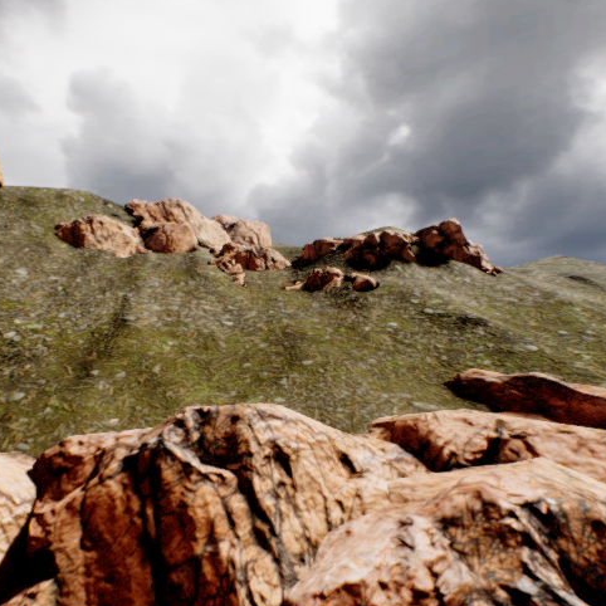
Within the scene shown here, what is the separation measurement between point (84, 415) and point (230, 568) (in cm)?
2138

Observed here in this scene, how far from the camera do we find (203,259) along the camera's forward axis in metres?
70.3

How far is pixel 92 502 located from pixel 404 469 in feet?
59.4

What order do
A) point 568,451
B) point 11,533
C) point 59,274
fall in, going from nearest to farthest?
point 11,533 < point 568,451 < point 59,274

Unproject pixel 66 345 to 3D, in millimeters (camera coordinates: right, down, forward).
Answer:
(-26123, 4709, 42242)

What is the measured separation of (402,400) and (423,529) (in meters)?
18.1

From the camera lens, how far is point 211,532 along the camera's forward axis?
17.4 meters

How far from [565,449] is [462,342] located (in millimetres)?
20304

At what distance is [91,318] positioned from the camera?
4821cm

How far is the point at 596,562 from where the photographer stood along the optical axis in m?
15.9

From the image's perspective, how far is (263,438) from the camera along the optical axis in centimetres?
2139

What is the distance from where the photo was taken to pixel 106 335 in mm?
44041

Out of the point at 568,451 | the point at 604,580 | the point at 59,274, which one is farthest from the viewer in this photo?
the point at 59,274

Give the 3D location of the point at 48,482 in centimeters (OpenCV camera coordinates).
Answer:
(-1460, 1028, 2125)

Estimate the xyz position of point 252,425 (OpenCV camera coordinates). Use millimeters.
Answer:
(-2907, 6953, 21963)

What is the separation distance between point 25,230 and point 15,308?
29.1 metres

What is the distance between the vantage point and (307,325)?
50.7 m

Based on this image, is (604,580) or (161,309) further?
(161,309)

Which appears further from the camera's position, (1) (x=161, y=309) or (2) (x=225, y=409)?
(1) (x=161, y=309)

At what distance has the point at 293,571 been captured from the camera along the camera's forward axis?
17.4m

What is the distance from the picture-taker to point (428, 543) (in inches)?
641

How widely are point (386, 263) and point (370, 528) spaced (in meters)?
51.0

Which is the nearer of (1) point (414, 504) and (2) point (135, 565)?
(2) point (135, 565)
